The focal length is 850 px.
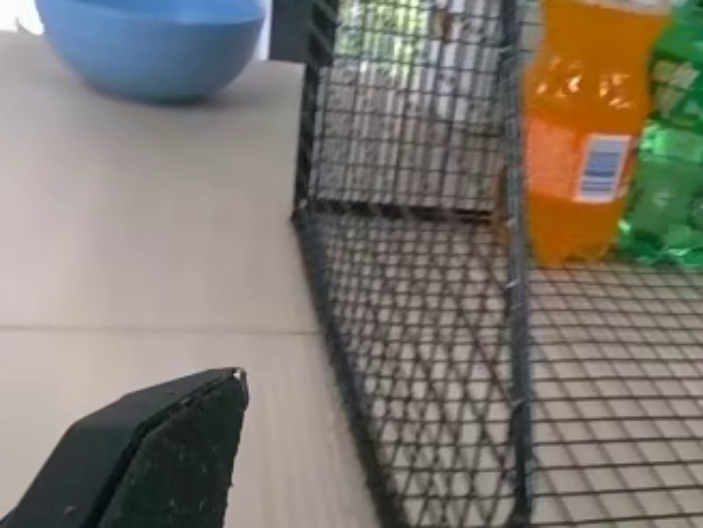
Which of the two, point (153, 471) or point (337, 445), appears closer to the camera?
point (153, 471)

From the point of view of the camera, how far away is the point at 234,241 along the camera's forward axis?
1.216 ft

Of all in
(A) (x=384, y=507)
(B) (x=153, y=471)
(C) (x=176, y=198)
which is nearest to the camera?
(B) (x=153, y=471)

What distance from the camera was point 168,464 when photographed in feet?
0.257

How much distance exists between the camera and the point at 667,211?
38.3 centimetres

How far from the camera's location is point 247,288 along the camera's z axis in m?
0.335

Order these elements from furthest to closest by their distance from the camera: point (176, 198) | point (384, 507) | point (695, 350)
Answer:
point (176, 198), point (695, 350), point (384, 507)

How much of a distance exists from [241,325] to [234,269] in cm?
4.2

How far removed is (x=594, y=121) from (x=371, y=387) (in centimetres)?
15.6

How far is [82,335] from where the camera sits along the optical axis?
296 mm

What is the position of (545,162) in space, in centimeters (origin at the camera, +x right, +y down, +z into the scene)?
(8.4, -4.4, 36.4)

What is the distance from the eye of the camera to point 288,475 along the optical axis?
23.7 centimetres

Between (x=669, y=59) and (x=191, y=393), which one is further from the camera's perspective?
(x=669, y=59)

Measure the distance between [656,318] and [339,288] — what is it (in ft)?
0.451

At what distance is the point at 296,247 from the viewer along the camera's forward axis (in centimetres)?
37.2

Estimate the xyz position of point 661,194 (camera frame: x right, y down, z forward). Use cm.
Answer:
(14.3, -3.3, 38.1)

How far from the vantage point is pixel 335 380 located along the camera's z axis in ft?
0.933

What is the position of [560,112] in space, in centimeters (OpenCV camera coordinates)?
(8.8, -6.3, 35.5)

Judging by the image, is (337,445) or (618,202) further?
(618,202)

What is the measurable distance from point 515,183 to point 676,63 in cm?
25.8

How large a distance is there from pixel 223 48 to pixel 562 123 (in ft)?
0.755

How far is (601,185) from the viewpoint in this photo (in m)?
0.357

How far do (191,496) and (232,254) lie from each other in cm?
27.6
